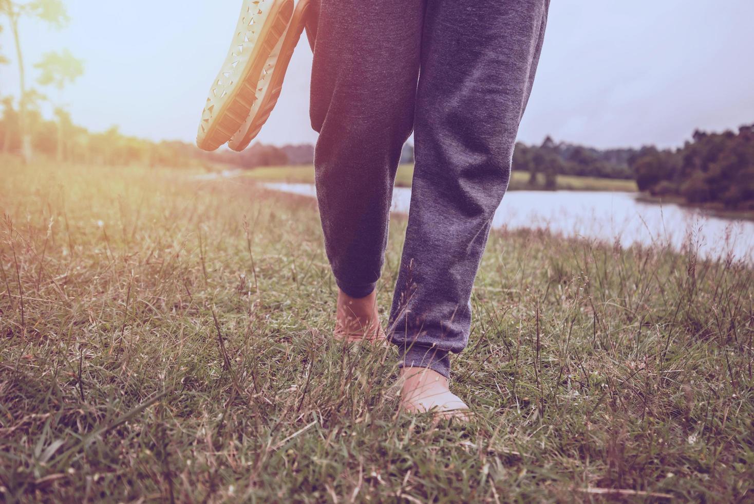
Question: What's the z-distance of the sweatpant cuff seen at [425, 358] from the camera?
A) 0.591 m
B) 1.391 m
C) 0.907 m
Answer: C

